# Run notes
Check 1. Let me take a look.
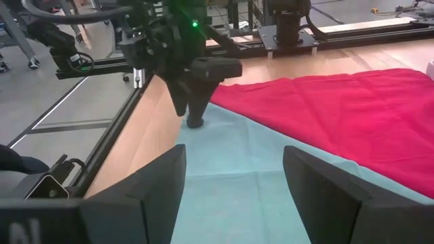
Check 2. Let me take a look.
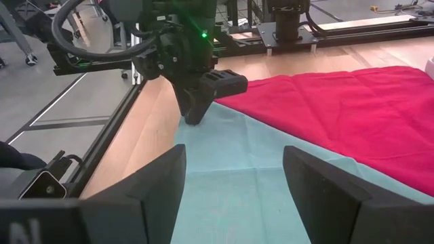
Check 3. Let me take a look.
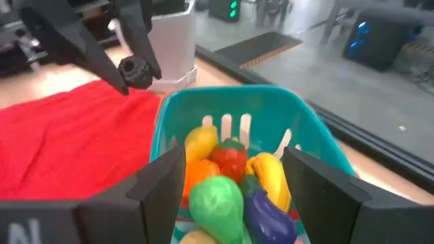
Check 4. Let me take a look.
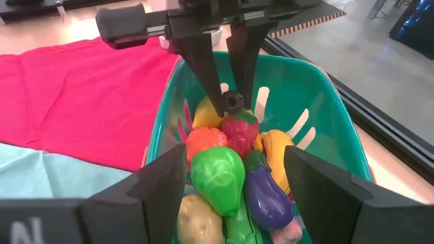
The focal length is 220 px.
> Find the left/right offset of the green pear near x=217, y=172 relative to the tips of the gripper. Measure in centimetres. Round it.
Should be 1 cm left.
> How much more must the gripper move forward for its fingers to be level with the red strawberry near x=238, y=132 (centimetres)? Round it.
Close to 13 cm.
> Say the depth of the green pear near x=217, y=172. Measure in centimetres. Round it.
Around 19 cm.
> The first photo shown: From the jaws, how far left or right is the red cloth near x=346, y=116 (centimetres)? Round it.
Roughly 19 cm right for the red cloth near x=346, y=116.
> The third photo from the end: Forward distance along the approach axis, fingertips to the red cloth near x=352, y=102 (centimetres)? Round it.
24 cm.
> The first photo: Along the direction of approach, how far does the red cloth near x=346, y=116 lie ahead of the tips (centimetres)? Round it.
About 22 cm along the axis.
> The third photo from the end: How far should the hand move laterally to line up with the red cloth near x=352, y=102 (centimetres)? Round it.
Around 21 cm right.
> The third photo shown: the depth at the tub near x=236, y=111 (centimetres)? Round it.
Around 30 cm.
